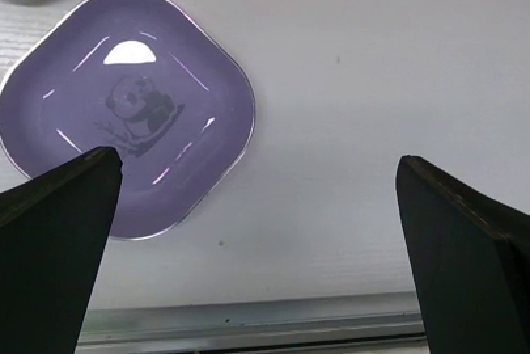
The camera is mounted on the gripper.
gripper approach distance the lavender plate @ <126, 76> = 160 mm.
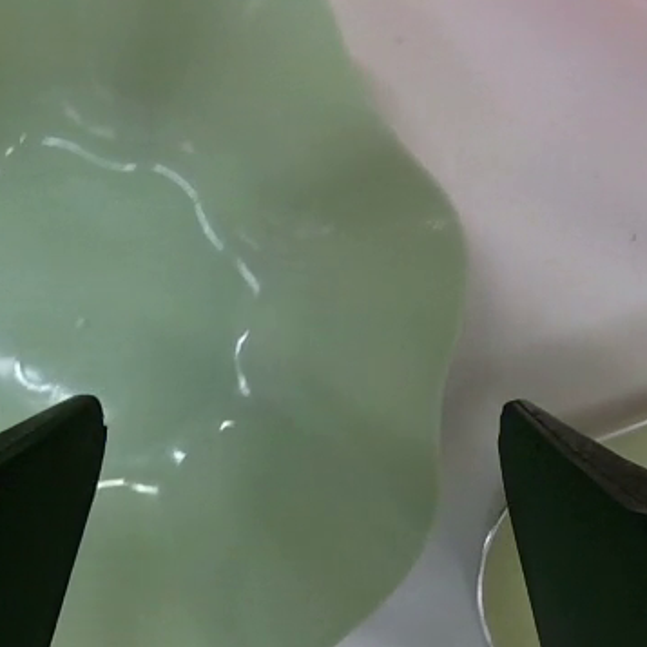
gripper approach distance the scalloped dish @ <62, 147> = 100 mm.
